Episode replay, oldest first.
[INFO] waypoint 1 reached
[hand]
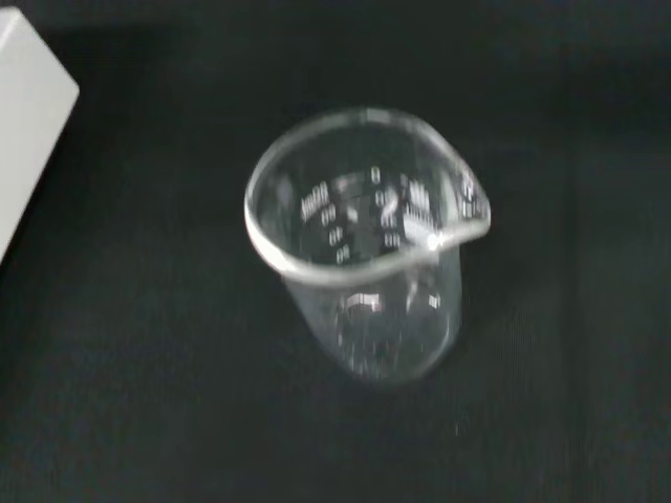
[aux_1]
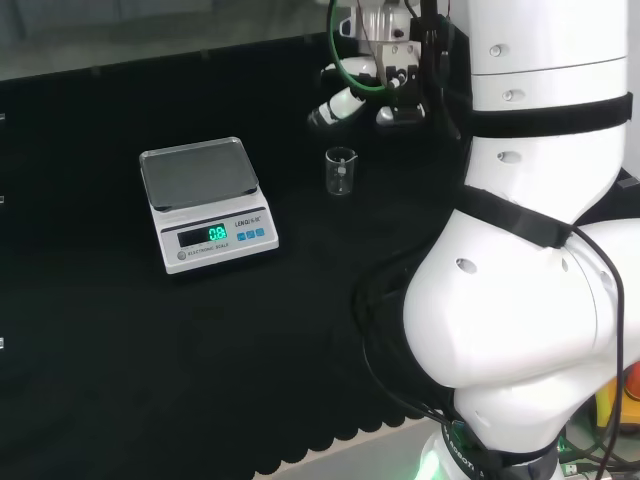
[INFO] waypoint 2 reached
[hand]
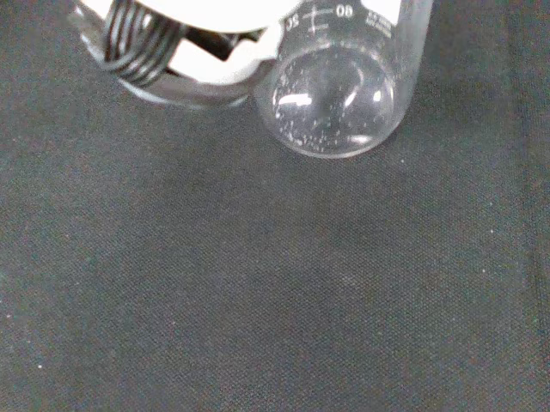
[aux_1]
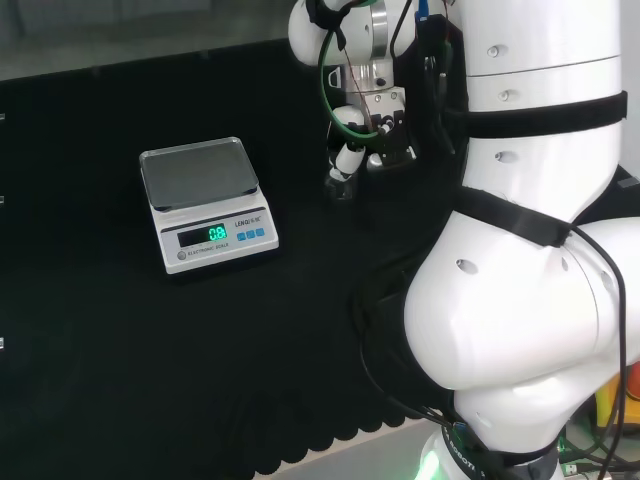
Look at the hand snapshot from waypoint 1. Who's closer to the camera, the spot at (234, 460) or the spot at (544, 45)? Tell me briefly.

The spot at (234, 460).

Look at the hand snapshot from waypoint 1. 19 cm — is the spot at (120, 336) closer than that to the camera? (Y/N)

N.

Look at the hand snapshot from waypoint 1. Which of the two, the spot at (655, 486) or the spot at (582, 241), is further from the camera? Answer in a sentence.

The spot at (582, 241) lies farther out.

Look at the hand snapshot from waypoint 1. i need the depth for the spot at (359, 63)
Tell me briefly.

Close to 29.1 cm.

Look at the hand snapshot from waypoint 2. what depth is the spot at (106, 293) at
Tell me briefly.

Approximately 15.4 cm.

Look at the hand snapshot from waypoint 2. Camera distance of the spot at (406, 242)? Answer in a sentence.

The spot at (406, 242) sits about 15.4 cm away.

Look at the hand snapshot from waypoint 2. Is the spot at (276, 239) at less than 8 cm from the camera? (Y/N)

N.

